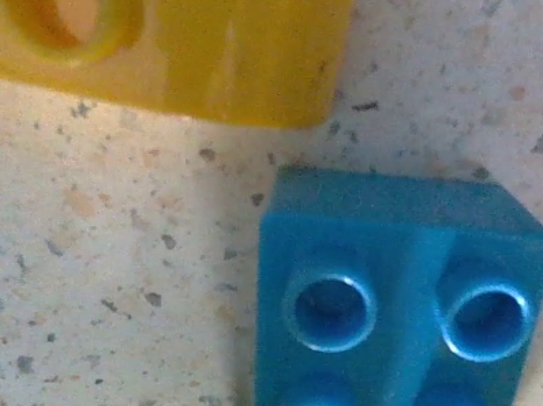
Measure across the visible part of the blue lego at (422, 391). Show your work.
True size: about 3.1 cm
Edges: (256, 384), (513, 396)
Size in the image = sqrt((513 - 256)^2 + (396 - 384)^2) = 257 px
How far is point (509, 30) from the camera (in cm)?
6.4
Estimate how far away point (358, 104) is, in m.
0.067
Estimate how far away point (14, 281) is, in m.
0.076
